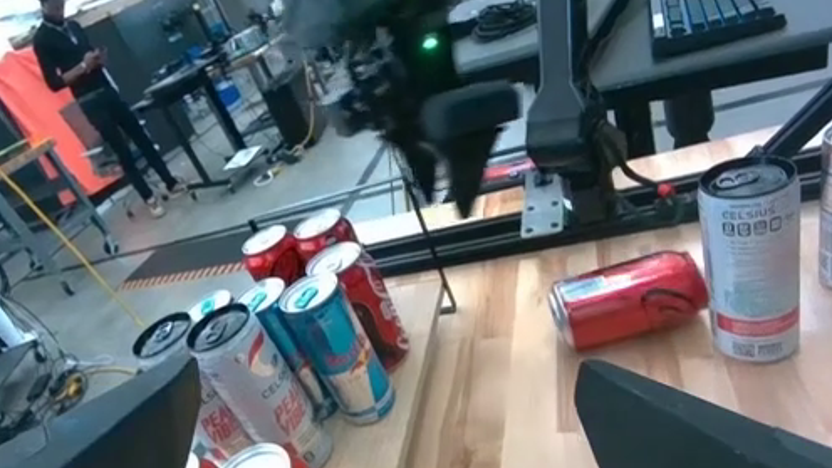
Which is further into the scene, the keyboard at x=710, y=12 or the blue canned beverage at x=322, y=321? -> The keyboard is more distant.
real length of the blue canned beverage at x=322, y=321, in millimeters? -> It comes to about 139 millimeters.
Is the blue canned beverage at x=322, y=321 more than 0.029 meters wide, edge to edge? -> yes
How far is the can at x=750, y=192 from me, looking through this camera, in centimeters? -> I'd estimate 35.9 centimeters.
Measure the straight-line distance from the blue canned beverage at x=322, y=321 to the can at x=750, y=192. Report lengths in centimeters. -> roughly 30.9 centimeters
